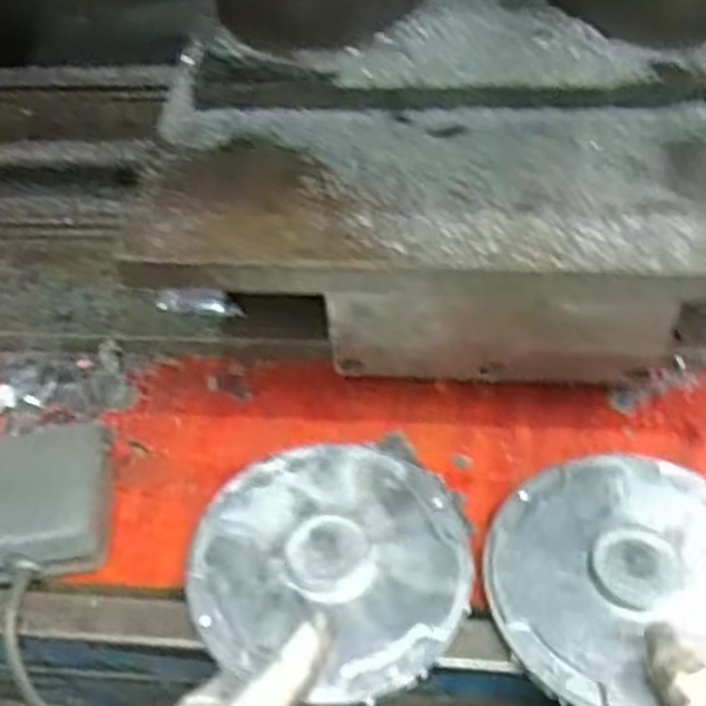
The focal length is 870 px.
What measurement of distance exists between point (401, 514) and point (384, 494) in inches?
0.58

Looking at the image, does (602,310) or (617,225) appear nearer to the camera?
(617,225)

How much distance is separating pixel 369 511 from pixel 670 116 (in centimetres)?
24.5

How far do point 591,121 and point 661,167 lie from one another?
41mm

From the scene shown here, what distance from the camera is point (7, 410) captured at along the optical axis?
527 millimetres

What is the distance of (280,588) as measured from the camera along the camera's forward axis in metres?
0.428

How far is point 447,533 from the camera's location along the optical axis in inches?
17.64

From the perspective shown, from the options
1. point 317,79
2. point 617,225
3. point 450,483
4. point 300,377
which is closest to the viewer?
point 617,225

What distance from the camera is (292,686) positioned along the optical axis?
0.379 meters

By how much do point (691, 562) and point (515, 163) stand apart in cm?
20.9

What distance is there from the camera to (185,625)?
433mm

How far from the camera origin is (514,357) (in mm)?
482

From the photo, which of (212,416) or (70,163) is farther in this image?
(70,163)

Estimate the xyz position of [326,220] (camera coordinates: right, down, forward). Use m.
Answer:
(-0.012, -0.059, 0.382)

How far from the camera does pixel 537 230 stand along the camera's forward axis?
370 millimetres

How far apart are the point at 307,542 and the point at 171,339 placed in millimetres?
177

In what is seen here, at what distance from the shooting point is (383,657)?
404 millimetres

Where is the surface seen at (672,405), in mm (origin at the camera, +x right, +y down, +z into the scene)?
(182, 30, 500)

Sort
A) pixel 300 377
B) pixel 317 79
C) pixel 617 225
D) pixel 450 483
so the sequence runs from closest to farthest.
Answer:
pixel 617 225, pixel 317 79, pixel 450 483, pixel 300 377

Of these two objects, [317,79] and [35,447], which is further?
[35,447]

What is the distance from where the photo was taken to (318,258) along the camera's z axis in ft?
1.211

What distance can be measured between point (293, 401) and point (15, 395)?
0.569 feet

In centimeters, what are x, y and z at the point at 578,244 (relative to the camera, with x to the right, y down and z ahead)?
(9.5, -4.6, 36.4)
